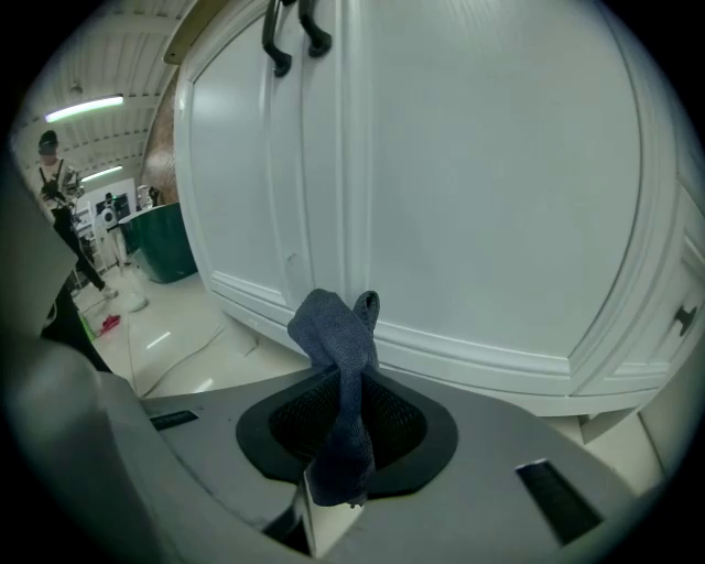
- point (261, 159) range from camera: 114 mm
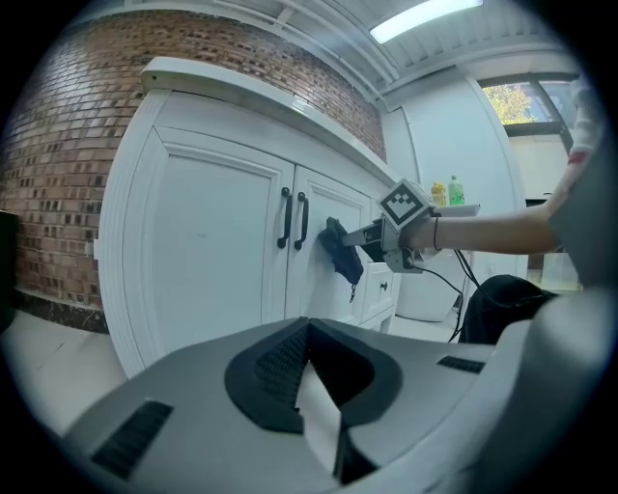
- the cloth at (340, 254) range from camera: 331 mm
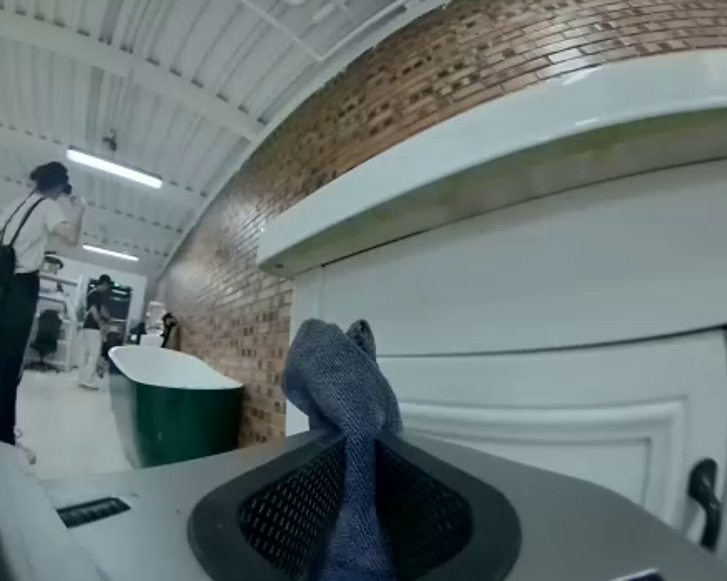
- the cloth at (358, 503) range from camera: 86 mm
